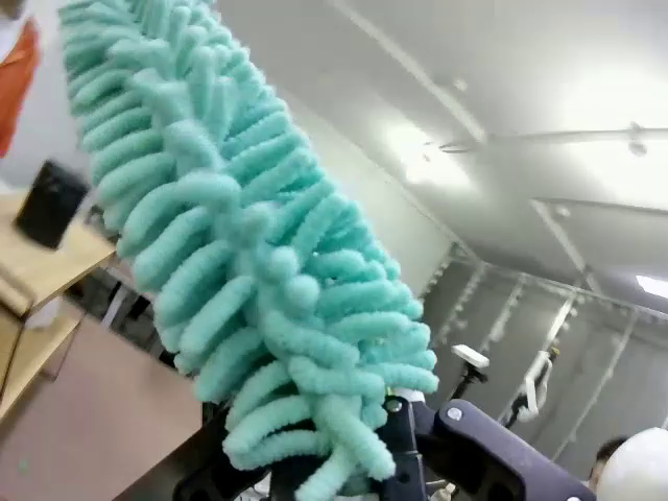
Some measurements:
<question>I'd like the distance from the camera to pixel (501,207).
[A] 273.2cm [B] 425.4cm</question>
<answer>A</answer>
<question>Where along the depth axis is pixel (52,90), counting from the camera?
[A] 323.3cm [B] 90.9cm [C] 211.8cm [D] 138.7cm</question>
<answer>C</answer>
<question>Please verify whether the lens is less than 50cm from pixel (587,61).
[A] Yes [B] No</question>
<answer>B</answer>
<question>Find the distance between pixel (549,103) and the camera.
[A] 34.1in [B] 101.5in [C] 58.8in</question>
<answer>C</answer>
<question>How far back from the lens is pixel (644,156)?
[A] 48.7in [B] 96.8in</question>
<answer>A</answer>
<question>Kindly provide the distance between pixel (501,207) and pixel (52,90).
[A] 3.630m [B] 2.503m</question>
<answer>A</answer>
